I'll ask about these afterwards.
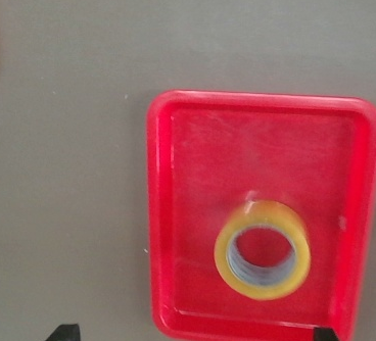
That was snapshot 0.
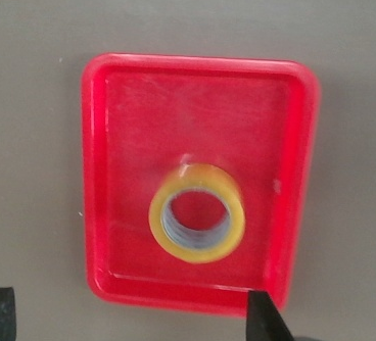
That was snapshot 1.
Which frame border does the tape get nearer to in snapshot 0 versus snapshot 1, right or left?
Right.
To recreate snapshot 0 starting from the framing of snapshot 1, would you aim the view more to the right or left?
Left.
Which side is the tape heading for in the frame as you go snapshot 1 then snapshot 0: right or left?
Right.
